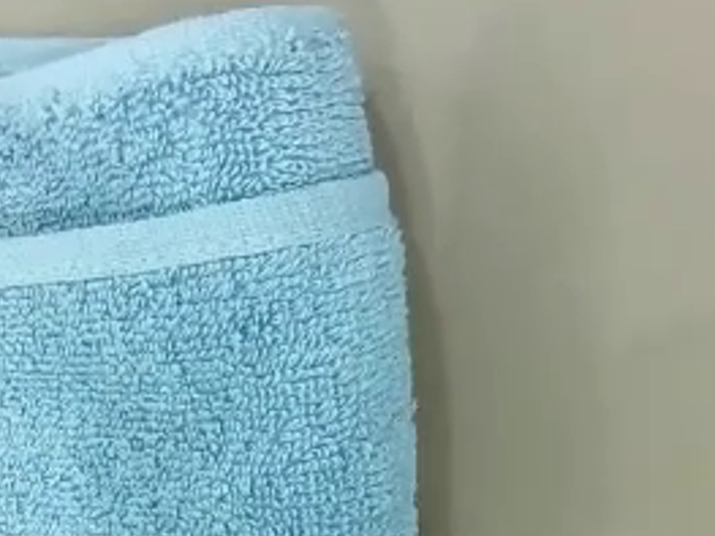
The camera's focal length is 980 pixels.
<question>What's the depth of the spot at pixel <243, 447> in this frame?
[A] 0.079 metres
[B] 0.140 metres</question>
<answer>B</answer>
<question>camera to the spot at pixel <142, 501> distance pls
[A] 0.244 metres
[B] 0.147 metres</question>
<answer>B</answer>
<question>Where along the depth axis is the spot at pixel <4, 4>, counting from the camera?
[A] 0.102 metres
[B] 0.176 metres</question>
<answer>B</answer>
<question>What's the camera depth reading for the spot at pixel <678, 474>?
[A] 0.158 metres
[B] 0.106 metres
[C] 0.072 metres</question>
<answer>A</answer>
<question>Guess how far the spot at pixel <577, 85> is from the lens.
[A] 0.054 metres
[B] 0.093 metres
[C] 0.160 metres</question>
<answer>C</answer>
<question>Is the spot at pixel <292, 300> nearer to the point the photo was taken from than the spot at pixel <4, 284>?
[A] Yes
[B] No</question>
<answer>A</answer>
<question>Measure how far the spot at pixel <142, 501> and the spot at pixel <243, 447> are from each other. I need it in m.</question>
<answer>0.021 metres</answer>
